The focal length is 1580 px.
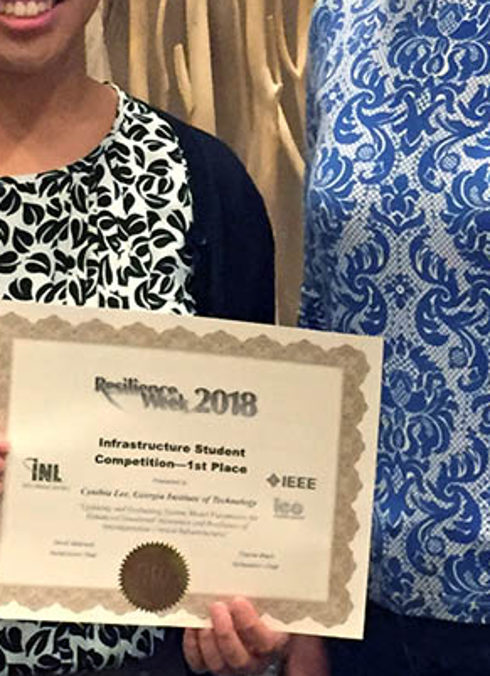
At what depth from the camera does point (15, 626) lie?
3.12 ft

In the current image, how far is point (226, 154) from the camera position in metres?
1.03

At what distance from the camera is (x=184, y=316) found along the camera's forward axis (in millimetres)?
927

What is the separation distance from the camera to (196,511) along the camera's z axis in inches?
37.1

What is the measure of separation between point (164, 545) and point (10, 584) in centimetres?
9

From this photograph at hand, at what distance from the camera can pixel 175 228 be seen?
0.97 metres

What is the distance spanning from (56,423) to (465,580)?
26 cm

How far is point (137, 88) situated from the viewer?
1.54 m

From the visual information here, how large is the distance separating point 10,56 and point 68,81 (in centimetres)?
6

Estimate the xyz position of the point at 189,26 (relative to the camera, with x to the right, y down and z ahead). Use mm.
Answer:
(-56, -314, 1580)

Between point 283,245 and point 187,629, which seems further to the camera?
point 283,245

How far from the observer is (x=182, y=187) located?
38.8 inches

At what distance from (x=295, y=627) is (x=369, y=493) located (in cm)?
9

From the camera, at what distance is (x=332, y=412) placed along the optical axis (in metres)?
0.94

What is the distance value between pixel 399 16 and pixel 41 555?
1.32ft

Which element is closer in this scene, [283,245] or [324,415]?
[324,415]

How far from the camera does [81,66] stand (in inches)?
39.9

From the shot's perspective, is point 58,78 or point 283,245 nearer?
point 58,78

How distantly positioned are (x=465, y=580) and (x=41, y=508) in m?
0.25

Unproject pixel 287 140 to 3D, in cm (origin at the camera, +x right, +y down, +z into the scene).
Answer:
(4, -20, 159)

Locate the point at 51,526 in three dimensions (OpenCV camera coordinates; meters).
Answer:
(-0.11, 0.11, 0.93)
